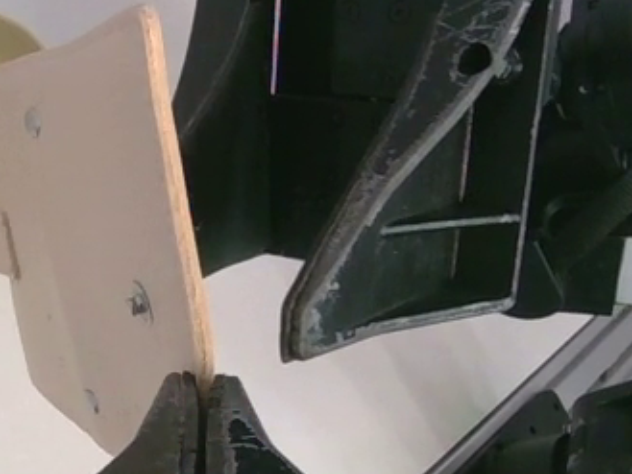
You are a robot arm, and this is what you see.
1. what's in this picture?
a dark gripper at the bottom edge is at a flat beige panel with metal fasteners, next to a big black piece of hardware with worn edges, over a pale surface.
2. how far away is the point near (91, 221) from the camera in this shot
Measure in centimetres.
The z-distance from the camera to the point near (91, 221) is 16.1 cm.
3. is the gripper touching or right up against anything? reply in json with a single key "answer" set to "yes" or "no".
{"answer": "yes"}
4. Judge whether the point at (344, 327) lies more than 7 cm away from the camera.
Yes.
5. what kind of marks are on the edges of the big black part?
they have pale scuffs and scratches where the black finish looks worn.
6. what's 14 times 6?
14 times 6 is 84.
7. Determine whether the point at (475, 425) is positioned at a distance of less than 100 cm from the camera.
Yes.
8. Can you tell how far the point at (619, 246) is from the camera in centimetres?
The point at (619, 246) appears at a camera distance of 33.1 cm.
